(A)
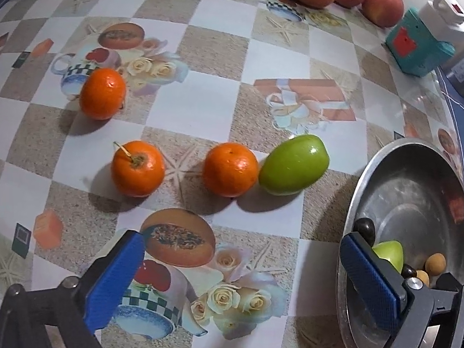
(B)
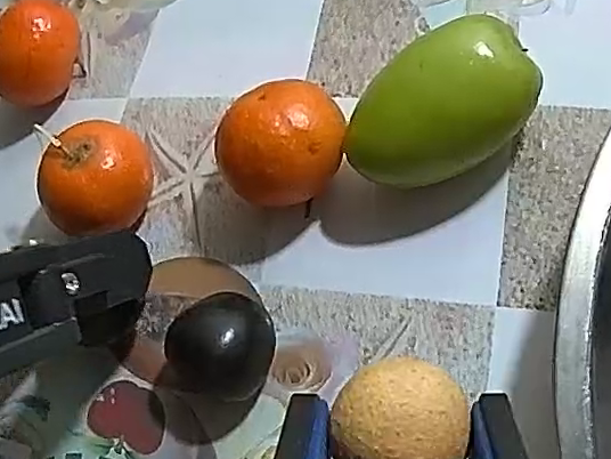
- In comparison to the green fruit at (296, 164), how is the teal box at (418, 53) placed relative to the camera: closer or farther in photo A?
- farther
